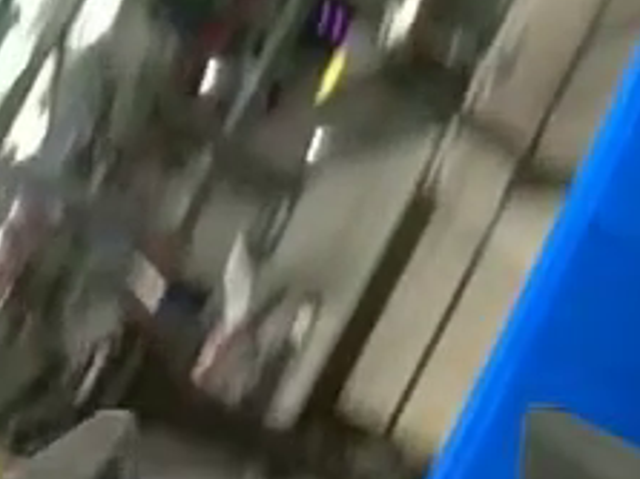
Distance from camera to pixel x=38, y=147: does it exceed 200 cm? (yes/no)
Yes

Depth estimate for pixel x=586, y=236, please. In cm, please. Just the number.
64.2

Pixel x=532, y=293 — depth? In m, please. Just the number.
0.640

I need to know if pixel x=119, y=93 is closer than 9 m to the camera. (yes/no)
Yes

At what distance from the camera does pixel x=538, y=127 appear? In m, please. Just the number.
3.519

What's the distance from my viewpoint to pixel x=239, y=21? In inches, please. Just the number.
158.1

